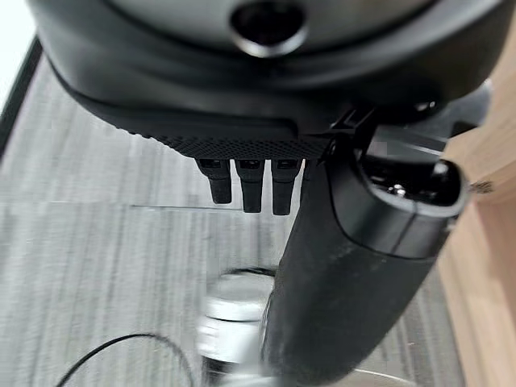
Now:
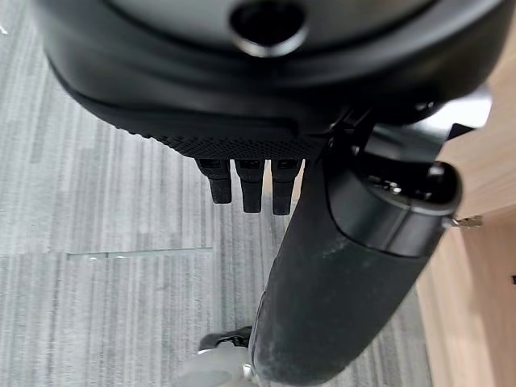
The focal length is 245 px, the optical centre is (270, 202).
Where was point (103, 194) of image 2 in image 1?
[163, 161]
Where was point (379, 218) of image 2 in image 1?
on the gripper
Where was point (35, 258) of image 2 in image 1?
[105, 206]
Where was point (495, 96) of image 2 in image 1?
hidden
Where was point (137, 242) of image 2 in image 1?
[188, 201]
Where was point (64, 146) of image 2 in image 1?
hidden
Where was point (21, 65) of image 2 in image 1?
hidden
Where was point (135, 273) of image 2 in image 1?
[185, 225]
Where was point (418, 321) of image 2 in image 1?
[439, 287]
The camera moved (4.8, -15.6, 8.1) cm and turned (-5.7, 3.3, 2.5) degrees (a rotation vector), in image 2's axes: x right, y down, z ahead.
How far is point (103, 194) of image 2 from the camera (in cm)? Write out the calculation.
Same point in image 1: (163, 161)
Lens distortion: small
With the camera's turn undone = (163, 161) rotated by (5.7, -3.3, -2.5) degrees = (141, 139)
Parallax in y = 139 - 194 = -55 px
Pixels from centre = 139 - 202 = -63 px
Depth = (focal length × move down - pixels from centre × move ahead) / parallax = (245 × (-15.6) - (-63) × 8.1) / (-55) = (-3822 - (-510.3)) / (-55) = -3311.7 / (-55) = 60.2 cm
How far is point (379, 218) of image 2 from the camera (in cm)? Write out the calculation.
Same point in image 1: it moves with the camera, so can't triangulate
Depth by eye ≈ 5.1 cm
